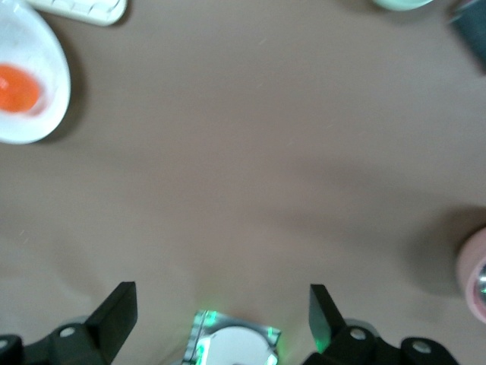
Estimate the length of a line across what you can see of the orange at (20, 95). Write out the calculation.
Actual span ≈ 7.0 cm
Endpoints: (20, 69), (20, 112)
Span in pixels = 112 − 69 = 43 px
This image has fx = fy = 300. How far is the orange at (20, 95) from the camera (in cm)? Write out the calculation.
Depth = focal length × actual span ÷ span in pixels = 300 × 7.0 ÷ 43 = 48.8 cm
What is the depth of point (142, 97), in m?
0.49
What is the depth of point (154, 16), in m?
0.45
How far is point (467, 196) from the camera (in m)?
0.51
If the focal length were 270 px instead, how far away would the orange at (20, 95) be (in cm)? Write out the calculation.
Depth = focal length × actual span ÷ span in pixels = 270 × 7.0 ÷ 43 = 44.0 cm
